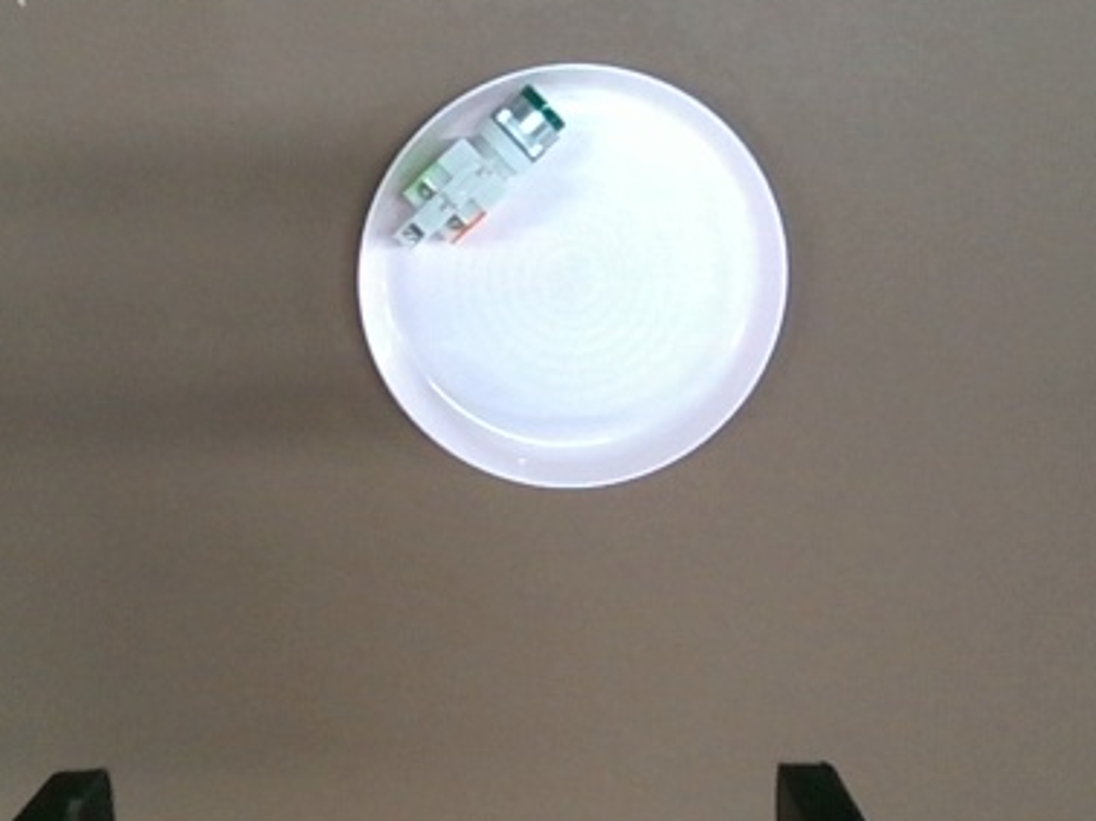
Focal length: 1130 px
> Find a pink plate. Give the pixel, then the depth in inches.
[590, 303], 19.6 inches
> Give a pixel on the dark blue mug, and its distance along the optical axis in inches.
dark blue mug not visible
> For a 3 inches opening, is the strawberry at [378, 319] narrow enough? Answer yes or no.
no strawberry in view
